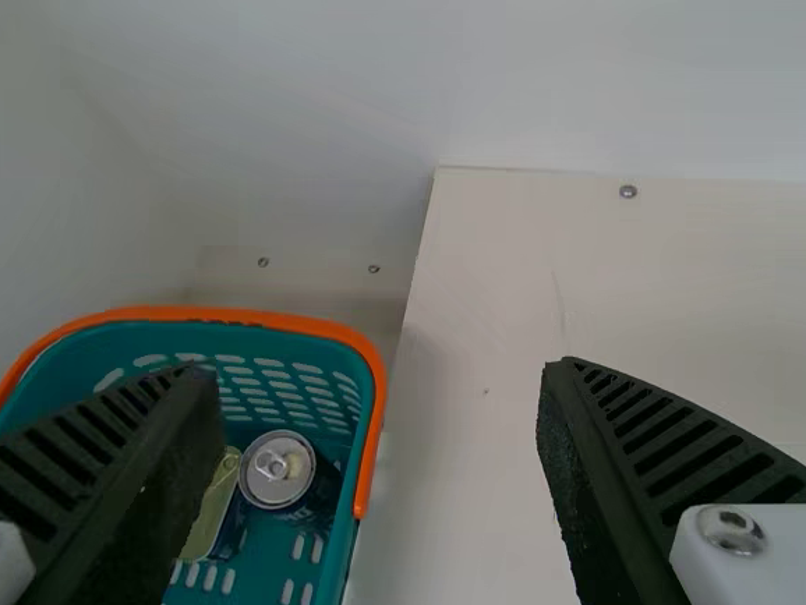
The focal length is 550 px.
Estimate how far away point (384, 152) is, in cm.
50.1
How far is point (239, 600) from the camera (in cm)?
47.5
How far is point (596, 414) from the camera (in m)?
0.097
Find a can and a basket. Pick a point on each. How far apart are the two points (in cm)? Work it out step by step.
Can: pixel (279, 470), depth: about 37.0 cm
Basket: pixel (373, 368), depth: about 34.9 cm
Offset across the image: about 9.7 cm
Depth offset = 37.0 - 34.9 = 2.1 cm
Distance = sqrt(offset across the image^2 + depth offset^2) = sqrt(9.7^2 + 2.1^2) = 9.9 cm
